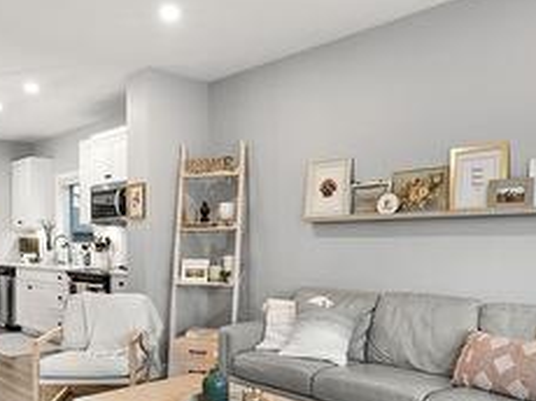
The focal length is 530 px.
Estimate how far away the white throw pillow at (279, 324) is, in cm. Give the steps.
Edge pixels: (281, 297), (272, 351)
Real span ≈ 38.5 cm
Apparent span = √((281 − 272)² + (351 − 297)²) = 55 px
Depth = focal length × real span / apparent span = 530 × 38.5 / 55 = 371.0 cm
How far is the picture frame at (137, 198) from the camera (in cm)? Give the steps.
Edge pixels: (137, 182), (137, 220)
Real span ≈ 34.3 cm
Apparent span = 220 − 182 = 38 px
Depth = focal length × real span / apparent span = 530 × 34.3 / 38 = 478.4 cm
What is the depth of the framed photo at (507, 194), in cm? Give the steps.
Edge pixels: (487, 192), (532, 192)
Real span ≈ 26.6 cm
Apparent span = 532 − 487 = 45 px
Depth = focal length × real span / apparent span = 530 × 26.6 / 45 = 313.3 cm
